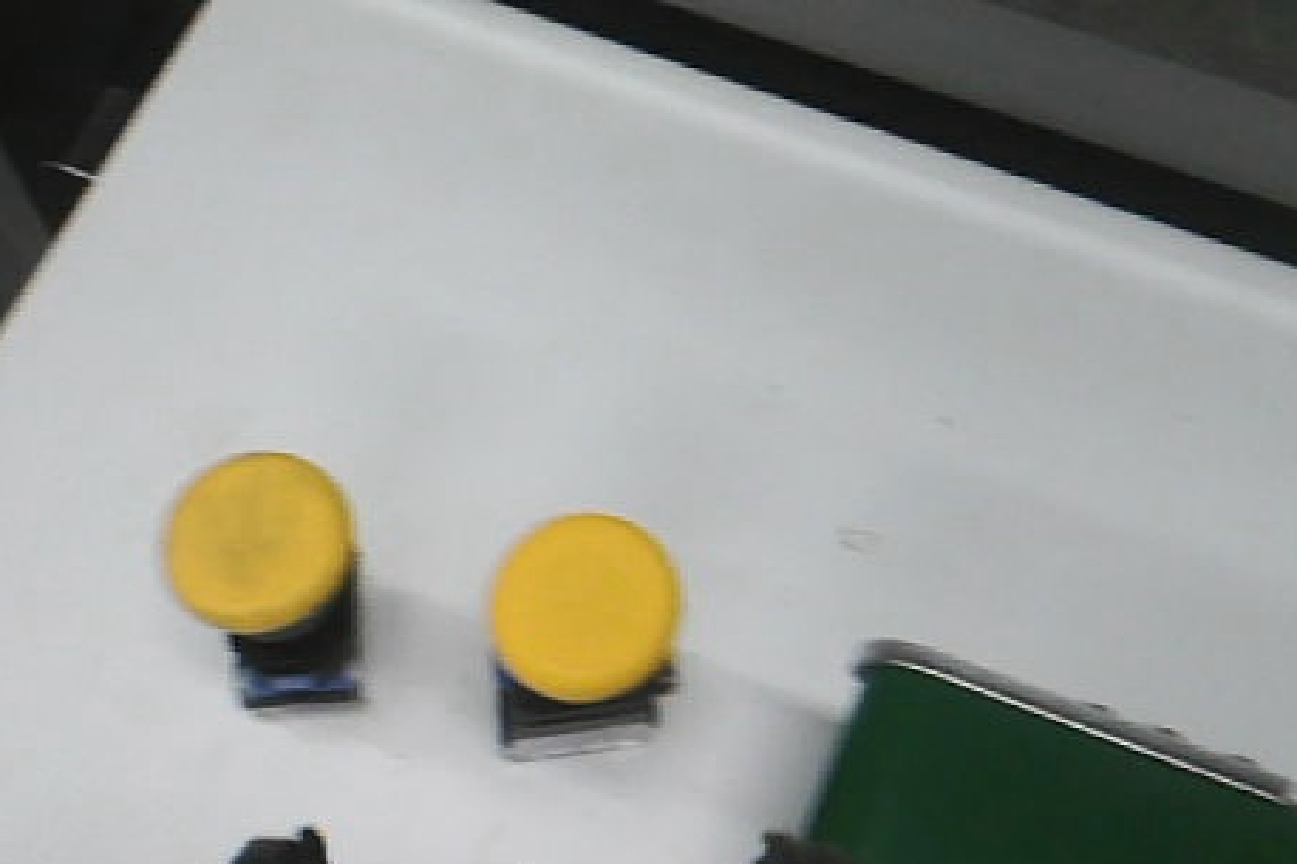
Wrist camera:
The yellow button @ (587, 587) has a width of 3.6 cm.
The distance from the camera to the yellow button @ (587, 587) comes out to 26.9 cm.
